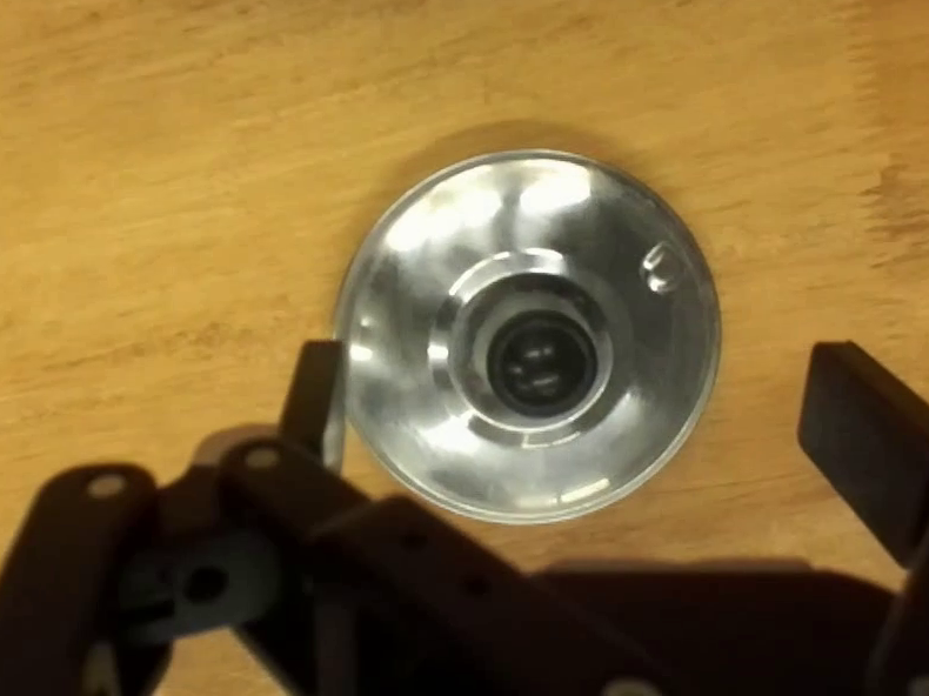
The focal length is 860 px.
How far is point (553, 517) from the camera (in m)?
0.217
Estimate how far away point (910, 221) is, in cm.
21.1
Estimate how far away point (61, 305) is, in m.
0.216
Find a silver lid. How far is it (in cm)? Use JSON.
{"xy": [529, 315], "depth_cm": 20.0}
